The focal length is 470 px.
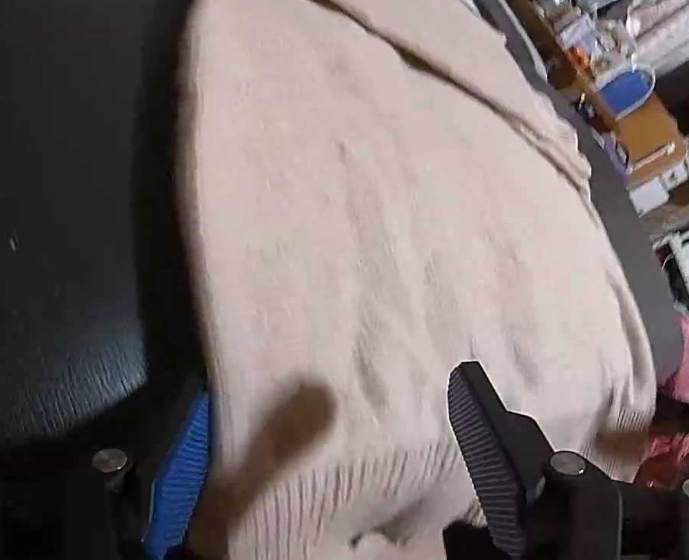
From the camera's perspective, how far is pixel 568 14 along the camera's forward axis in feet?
4.250

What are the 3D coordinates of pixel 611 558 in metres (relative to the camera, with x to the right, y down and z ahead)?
(0.044, 0.047, 0.060)

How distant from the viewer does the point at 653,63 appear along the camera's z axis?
164.8 centimetres

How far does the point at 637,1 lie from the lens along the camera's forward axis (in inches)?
51.95

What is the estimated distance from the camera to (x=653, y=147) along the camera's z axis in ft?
6.310

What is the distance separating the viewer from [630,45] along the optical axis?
52.82 inches

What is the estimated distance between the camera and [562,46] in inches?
48.25

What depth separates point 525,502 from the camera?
0.081 m

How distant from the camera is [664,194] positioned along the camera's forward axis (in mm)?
2084

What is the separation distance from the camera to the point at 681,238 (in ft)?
7.867
